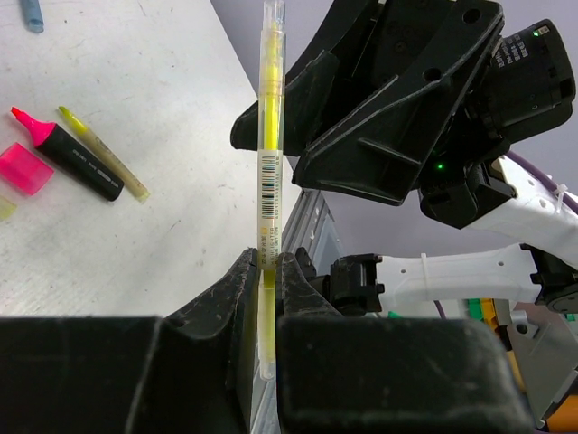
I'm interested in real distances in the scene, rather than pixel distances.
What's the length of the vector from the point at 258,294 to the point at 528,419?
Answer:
4.2 inches
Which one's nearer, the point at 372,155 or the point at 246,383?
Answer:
the point at 246,383
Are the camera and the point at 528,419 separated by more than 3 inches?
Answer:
no
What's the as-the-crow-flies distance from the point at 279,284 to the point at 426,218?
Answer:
29.2 inches
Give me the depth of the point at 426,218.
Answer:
30.5 inches
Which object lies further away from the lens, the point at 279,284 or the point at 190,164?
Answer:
the point at 190,164
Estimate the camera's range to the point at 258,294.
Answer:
5.2 inches
